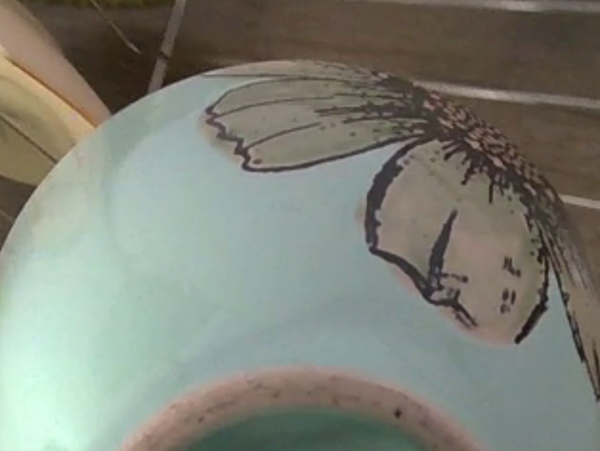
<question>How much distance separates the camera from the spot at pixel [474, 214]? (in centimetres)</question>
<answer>10.4</answer>
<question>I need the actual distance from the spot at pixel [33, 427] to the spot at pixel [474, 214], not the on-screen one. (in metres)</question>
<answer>0.067</answer>
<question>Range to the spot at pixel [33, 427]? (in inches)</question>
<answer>3.8</answer>
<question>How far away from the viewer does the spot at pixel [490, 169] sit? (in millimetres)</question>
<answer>113</answer>
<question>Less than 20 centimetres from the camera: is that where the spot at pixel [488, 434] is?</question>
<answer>Yes.</answer>
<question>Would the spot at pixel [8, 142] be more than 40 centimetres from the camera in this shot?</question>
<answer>No.</answer>
